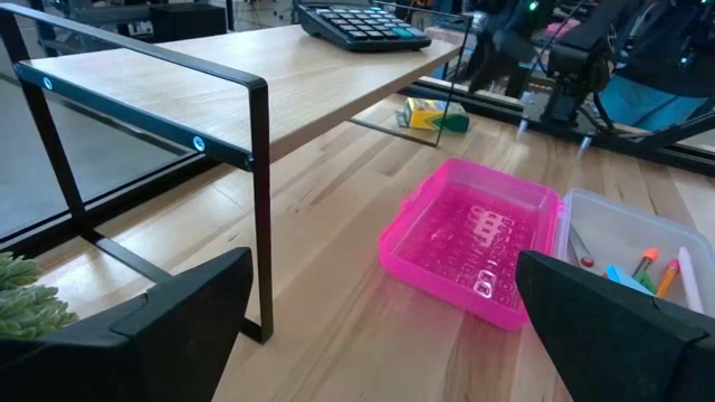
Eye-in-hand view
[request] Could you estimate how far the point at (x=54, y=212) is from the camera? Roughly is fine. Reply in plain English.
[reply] From the lens, the point at (x=54, y=212) is about 12 inches away.
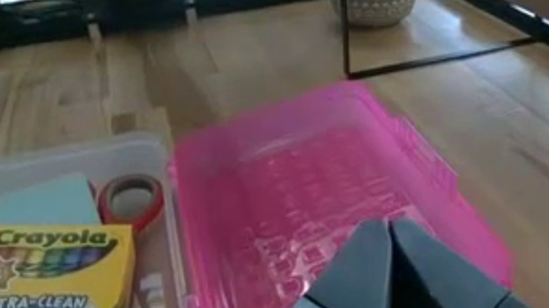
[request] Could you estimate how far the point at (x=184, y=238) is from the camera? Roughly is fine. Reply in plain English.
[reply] From the lens, the point at (x=184, y=238) is about 14 inches away.
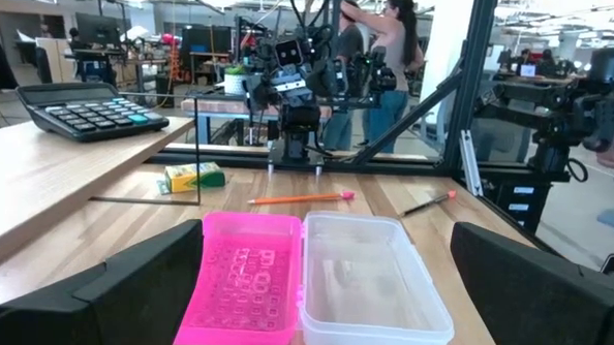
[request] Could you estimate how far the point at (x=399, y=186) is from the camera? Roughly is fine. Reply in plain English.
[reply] From the lens, the point at (x=399, y=186) is about 26 inches away.
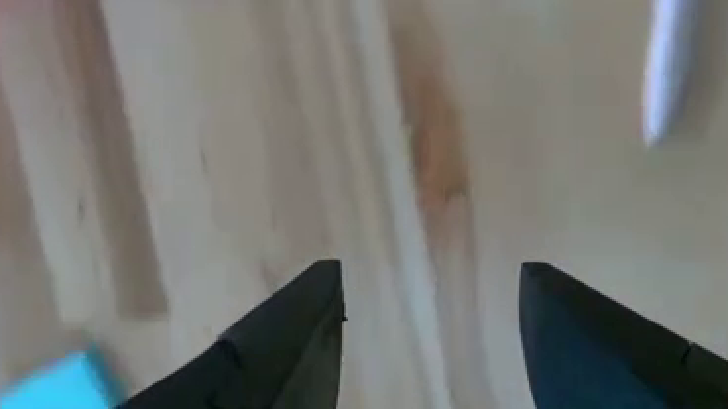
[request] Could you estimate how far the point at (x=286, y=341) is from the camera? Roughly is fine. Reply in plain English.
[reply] From the lens, the point at (x=286, y=341) is about 3 inches away.
